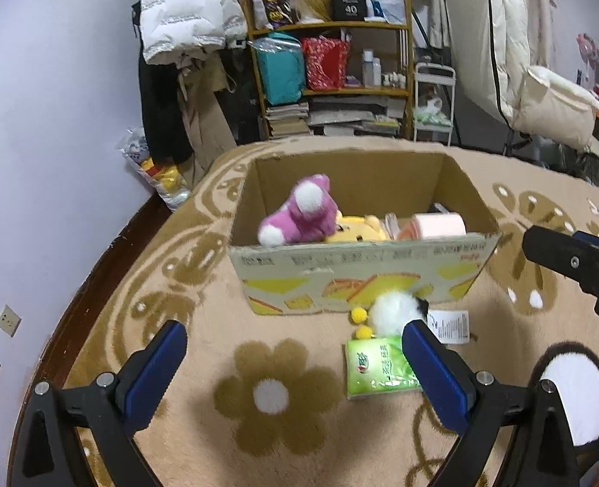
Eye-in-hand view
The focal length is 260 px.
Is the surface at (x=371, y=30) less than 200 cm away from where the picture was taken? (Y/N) Y
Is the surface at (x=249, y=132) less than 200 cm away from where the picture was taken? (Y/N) Y
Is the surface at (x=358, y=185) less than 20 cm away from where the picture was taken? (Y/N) N
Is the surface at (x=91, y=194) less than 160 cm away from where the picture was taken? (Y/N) Y
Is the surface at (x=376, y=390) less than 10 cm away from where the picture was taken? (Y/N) N
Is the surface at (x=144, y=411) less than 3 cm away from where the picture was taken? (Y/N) N
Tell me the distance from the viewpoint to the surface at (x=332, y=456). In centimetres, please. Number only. 16.5
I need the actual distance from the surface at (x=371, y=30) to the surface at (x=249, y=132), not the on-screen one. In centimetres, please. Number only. 81.8
